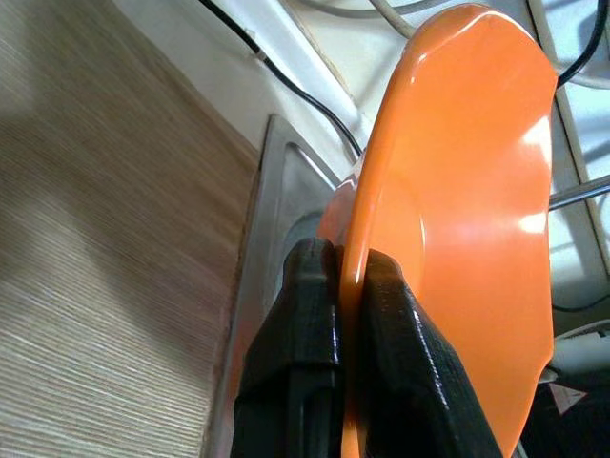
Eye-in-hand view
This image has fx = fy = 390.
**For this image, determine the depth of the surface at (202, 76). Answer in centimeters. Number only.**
26.3

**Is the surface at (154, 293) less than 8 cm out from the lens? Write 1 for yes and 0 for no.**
0

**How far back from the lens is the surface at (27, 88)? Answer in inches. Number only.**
6.2

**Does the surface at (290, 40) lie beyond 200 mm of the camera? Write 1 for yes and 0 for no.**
1

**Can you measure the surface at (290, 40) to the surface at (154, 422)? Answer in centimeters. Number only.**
32.6

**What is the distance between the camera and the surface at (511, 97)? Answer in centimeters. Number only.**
17.4

